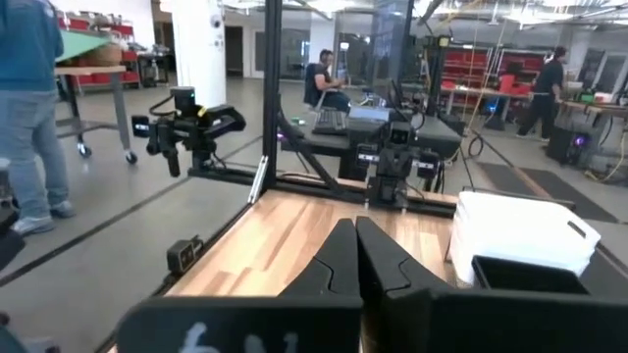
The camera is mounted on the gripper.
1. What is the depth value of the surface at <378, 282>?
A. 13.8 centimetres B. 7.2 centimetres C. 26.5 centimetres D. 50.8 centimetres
B. 7.2 centimetres
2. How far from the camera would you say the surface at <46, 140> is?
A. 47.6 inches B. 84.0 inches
B. 84.0 inches
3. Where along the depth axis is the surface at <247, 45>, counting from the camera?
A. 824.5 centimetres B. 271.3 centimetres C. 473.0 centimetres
C. 473.0 centimetres
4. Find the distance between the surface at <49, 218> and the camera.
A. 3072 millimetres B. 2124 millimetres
B. 2124 millimetres
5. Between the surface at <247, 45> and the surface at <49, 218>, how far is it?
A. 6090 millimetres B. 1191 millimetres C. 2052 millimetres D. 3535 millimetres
D. 3535 millimetres
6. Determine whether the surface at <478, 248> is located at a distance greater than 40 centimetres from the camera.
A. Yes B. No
A. Yes
